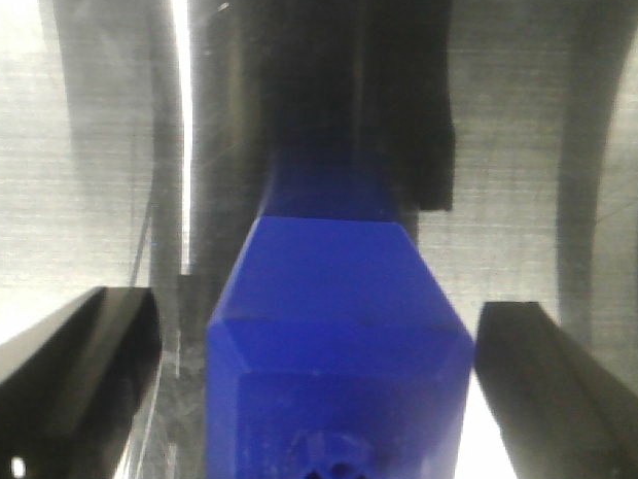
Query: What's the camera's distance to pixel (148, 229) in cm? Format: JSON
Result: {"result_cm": 14.8}
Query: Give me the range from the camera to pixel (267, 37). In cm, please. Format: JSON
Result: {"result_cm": 13.4}
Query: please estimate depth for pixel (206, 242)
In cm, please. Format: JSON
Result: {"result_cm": 15.0}
